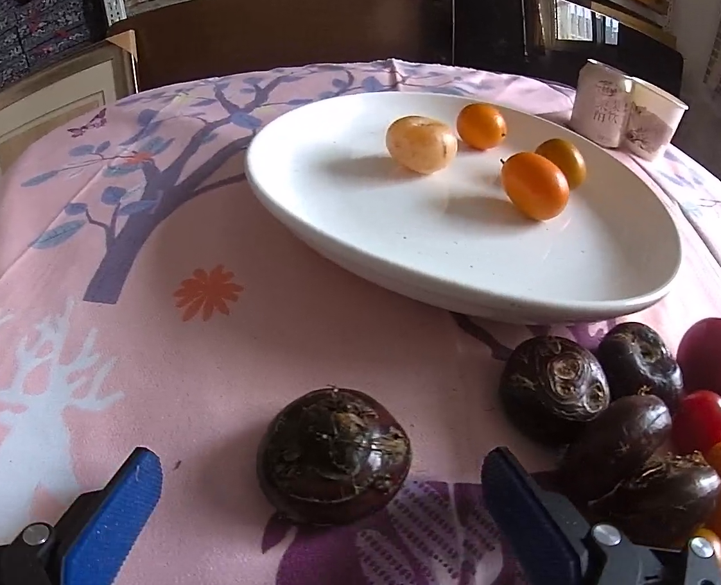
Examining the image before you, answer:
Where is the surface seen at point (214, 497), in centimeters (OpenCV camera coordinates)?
(-4.6, 6.4, 10.6)

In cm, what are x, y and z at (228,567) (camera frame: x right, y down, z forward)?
(-3.7, 8.0, 9.1)

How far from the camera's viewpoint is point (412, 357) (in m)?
0.149

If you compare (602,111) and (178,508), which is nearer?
(178,508)

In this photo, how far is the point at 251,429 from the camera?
0.410ft

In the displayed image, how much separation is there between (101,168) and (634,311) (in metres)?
0.379

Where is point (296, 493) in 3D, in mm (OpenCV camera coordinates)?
(-16, 53, 93)

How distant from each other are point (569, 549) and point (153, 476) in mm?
109

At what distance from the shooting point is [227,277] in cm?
17.8

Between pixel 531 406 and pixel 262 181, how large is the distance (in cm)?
14.4

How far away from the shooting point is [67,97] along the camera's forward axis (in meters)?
0.776

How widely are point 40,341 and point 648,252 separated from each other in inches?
12.56

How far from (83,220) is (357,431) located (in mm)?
239

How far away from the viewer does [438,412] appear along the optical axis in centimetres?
13.3

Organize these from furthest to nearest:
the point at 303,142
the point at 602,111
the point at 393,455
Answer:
1. the point at 602,111
2. the point at 303,142
3. the point at 393,455

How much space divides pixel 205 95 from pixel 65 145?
176 mm

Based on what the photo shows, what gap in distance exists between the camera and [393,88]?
1.305 ft

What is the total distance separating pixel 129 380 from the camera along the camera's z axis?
13.5 cm

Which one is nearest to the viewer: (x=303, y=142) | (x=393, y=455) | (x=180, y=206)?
(x=393, y=455)

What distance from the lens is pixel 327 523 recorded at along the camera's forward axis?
9.6cm

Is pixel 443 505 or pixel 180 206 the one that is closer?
pixel 443 505

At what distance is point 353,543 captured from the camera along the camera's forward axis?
9.9 centimetres

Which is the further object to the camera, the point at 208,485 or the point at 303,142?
the point at 303,142
